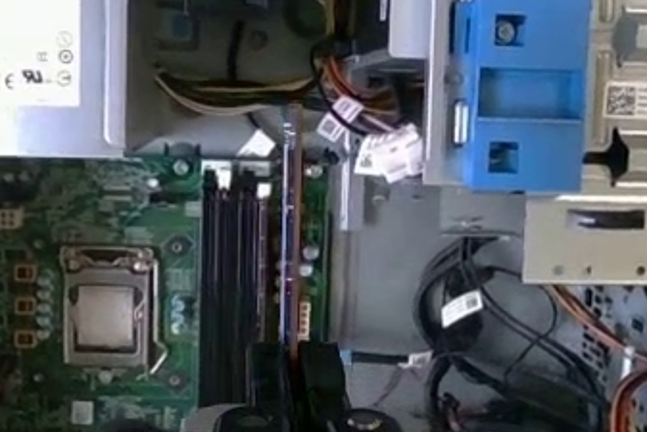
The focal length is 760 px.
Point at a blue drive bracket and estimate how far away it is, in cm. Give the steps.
Pixel: (525, 18)
Edge pixels: (451, 66), (585, 73)
Span in the image = √((585 − 451)² + (73 − 66)²) = 134 px
True span ≈ 4.5 cm
Depth = focal length × true span ÷ span in the image = 760 × 4.5 ÷ 134 = 25.5 cm
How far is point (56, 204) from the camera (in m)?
0.412
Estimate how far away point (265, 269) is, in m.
0.401
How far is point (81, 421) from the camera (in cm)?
42.3
